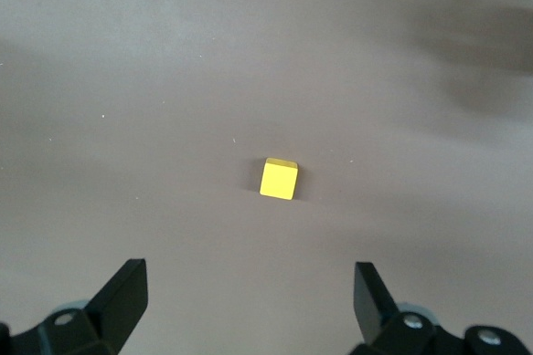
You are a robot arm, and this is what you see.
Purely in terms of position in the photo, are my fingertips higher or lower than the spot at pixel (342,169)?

Lower.

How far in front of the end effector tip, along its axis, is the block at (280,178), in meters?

Roughly 0.365 meters.

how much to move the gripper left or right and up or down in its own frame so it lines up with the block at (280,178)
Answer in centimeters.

Right: 1.8 centimeters, then down: 3.7 centimeters.

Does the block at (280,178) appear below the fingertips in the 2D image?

No.

